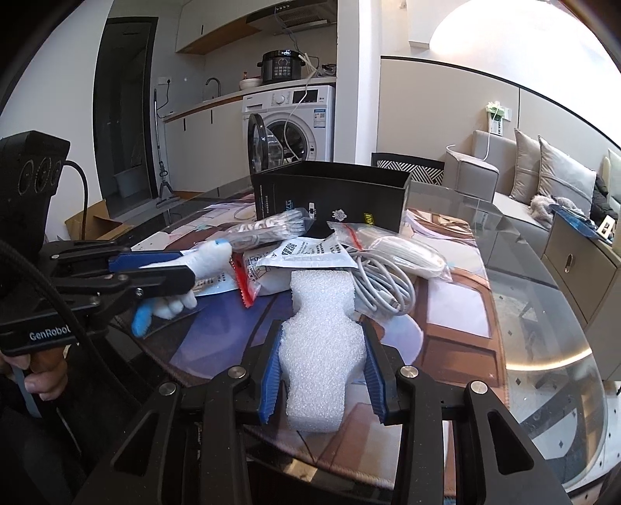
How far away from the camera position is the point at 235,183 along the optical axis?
0.565 metres

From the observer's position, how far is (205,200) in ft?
1.440

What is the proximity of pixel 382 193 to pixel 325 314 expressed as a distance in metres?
0.149

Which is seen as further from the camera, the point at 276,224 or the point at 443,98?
the point at 443,98

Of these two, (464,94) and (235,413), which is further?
(464,94)

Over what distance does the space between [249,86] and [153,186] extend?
143.1cm

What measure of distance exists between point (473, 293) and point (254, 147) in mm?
1452

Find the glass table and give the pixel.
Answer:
(543, 311)

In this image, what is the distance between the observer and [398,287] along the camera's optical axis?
15.6 centimetres

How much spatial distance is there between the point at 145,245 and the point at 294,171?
0.249 m

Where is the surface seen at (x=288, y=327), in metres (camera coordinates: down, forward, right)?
(0.028, 0.112, -0.016)

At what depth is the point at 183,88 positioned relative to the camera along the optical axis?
1.612 metres

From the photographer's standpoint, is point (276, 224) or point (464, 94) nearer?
point (276, 224)

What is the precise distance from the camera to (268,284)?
0.591ft

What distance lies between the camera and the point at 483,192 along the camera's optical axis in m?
0.792

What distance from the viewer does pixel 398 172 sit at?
302 millimetres

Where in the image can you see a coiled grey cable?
[384,288]

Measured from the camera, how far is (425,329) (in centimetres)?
16.0

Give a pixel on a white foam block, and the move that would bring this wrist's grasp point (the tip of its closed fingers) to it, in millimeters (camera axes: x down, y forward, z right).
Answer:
(320, 350), offset (-1, -29, -2)

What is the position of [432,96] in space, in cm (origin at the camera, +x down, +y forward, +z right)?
(-119.8, 120.2, 76.6)
